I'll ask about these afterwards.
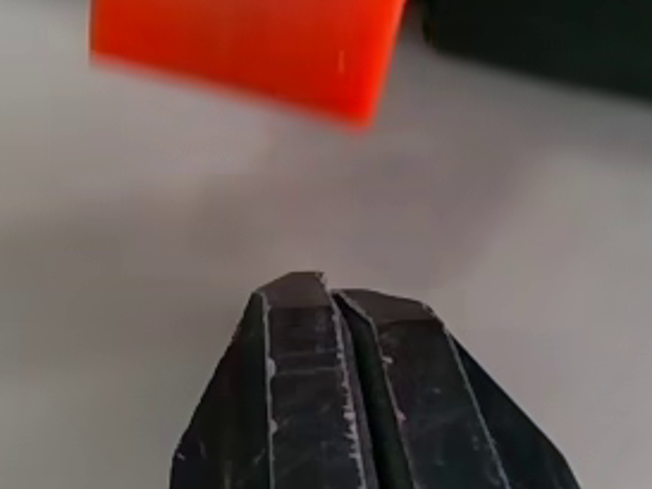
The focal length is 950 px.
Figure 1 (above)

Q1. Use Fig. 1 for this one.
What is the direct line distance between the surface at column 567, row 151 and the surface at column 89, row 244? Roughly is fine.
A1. roughly 62 mm

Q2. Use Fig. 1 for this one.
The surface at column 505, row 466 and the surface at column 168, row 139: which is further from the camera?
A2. Looks like the surface at column 168, row 139.

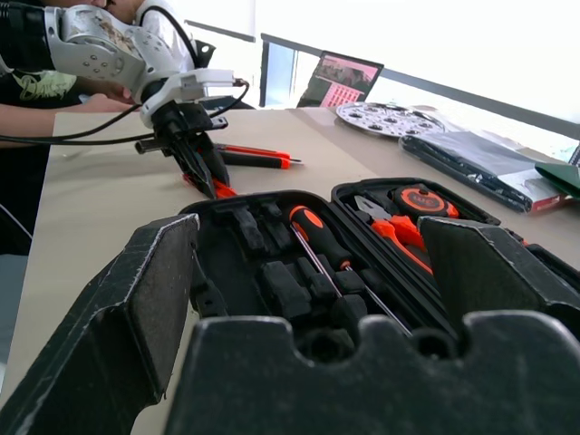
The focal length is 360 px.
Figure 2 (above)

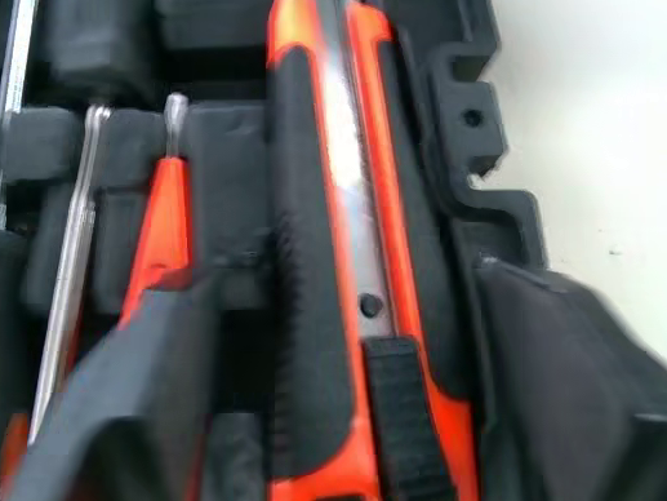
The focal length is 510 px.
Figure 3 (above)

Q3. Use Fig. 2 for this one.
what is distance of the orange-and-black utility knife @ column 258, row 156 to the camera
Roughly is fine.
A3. About 463 mm.

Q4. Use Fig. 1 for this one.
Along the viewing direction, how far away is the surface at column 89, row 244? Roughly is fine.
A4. Its depth is about 112 mm.

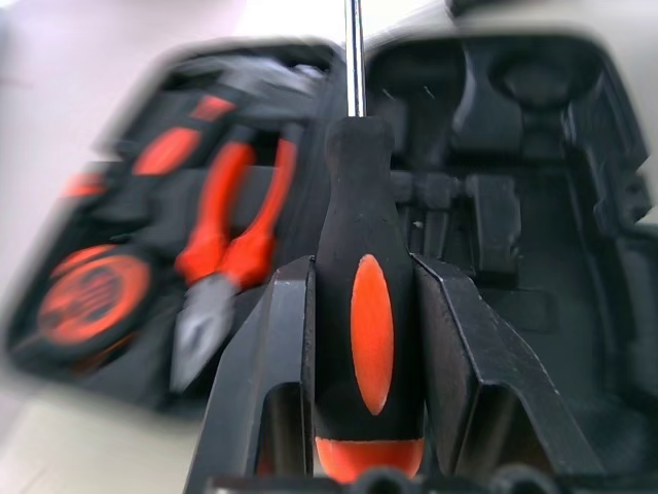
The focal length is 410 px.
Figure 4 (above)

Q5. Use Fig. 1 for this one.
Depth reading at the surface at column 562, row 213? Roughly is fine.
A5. Roughly 121 mm.

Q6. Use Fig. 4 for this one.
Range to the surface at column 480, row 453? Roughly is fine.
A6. That's 61 mm.

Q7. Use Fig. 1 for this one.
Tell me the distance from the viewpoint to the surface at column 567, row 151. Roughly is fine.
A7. About 126 mm from the camera.

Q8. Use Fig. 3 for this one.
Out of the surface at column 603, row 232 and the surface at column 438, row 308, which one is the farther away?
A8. I'd go with the surface at column 603, row 232.

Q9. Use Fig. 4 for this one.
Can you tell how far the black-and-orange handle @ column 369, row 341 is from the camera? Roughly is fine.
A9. The camera is 75 mm from the black-and-orange handle @ column 369, row 341.

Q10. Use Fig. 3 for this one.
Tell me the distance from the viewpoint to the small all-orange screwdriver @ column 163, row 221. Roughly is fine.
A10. Maybe 108 mm.

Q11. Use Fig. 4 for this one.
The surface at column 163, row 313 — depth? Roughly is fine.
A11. Maybe 191 mm.

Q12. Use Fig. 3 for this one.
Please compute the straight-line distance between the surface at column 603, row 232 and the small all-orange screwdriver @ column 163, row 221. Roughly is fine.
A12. Estimated: 110 mm.

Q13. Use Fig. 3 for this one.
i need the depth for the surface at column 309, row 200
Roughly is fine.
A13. It's roughly 103 mm from the lens.

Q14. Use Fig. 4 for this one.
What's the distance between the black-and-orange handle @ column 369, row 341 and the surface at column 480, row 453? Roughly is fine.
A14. Around 25 mm, point to point.

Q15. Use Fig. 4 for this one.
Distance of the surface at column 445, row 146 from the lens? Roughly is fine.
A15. About 217 mm.

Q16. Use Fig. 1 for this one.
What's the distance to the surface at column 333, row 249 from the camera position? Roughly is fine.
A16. That's 114 mm.

